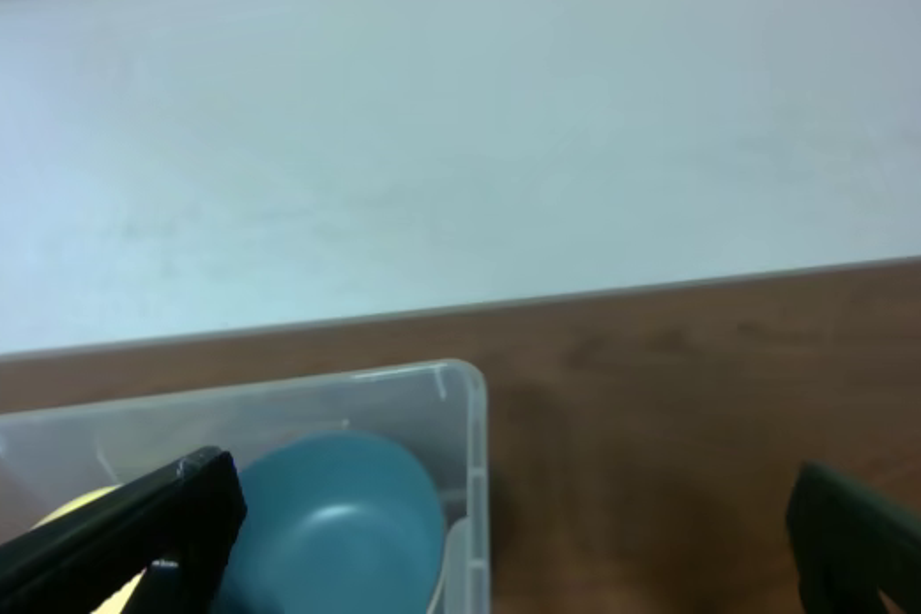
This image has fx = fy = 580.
1. how far sideways is the blue bowl at (340, 542) from the tool tip
Left 4.6 in
2. Where along the depth axis is the blue bowl at (340, 542), counting from the camera?
Roughly 15.7 in
3. how about the blue bowl at (340, 542), up or down from the tool axis in the gripper cam?
Down
